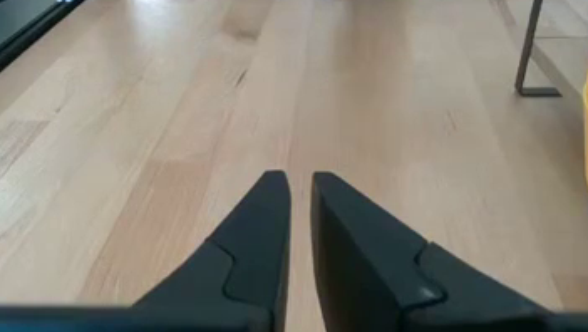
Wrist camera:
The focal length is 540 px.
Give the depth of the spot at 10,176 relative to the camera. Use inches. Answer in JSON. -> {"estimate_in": 14.3}
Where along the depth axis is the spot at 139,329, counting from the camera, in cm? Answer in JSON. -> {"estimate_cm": 3.5}
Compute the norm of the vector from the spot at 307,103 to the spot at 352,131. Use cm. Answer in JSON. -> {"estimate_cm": 5.4}
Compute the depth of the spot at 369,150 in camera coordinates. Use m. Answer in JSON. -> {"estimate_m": 0.377}
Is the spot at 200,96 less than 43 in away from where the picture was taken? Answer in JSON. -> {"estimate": true}
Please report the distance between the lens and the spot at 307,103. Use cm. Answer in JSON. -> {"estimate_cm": 43.0}
